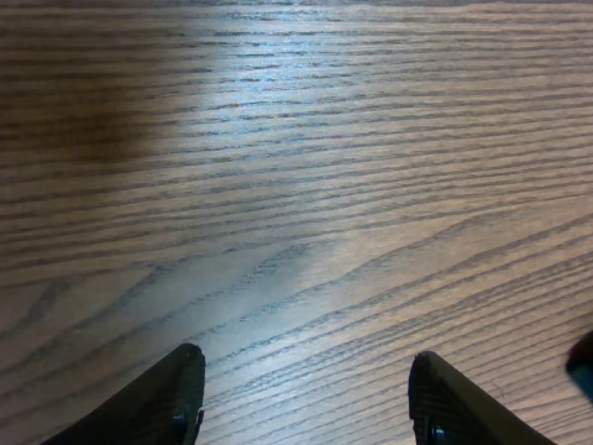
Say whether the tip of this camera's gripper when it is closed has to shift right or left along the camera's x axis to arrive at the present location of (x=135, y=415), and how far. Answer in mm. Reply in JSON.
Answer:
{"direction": "left", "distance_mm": 27}

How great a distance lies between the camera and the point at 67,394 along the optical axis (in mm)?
152

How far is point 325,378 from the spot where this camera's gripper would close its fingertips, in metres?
0.094

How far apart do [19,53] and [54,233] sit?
5.4 cm

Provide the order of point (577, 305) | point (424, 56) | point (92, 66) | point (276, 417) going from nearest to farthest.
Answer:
point (92, 66)
point (424, 56)
point (276, 417)
point (577, 305)

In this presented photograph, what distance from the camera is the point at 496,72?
0.499 feet

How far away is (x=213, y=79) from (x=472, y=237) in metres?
0.126

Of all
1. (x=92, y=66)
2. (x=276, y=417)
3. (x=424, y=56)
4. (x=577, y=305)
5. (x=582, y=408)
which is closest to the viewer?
(x=92, y=66)

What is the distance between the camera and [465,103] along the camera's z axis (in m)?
0.153

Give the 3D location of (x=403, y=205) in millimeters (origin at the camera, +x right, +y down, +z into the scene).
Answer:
(43, -7, 161)

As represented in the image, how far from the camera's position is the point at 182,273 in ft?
0.484

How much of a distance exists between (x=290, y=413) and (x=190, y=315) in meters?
0.070

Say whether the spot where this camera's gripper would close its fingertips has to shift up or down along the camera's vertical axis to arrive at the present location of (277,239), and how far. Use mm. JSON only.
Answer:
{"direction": "up", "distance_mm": 28}

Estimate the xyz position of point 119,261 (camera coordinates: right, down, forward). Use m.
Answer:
(-0.061, 0.013, 0.140)

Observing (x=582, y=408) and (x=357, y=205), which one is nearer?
(x=357, y=205)

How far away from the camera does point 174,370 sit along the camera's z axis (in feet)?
0.256

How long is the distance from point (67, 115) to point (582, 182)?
0.693 feet

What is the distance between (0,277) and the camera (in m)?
0.132

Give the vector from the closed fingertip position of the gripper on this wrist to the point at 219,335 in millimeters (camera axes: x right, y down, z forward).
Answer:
(-33, 11, 65)

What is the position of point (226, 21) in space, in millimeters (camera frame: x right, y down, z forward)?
(-21, -62, 124)

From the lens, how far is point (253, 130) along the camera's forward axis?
13.7 centimetres

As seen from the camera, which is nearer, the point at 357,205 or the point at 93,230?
the point at 93,230

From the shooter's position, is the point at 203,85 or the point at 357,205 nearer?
the point at 203,85

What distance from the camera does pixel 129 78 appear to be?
4.83 inches

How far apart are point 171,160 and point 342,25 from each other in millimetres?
72

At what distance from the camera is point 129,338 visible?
5.93 inches

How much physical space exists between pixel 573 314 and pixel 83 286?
0.776ft
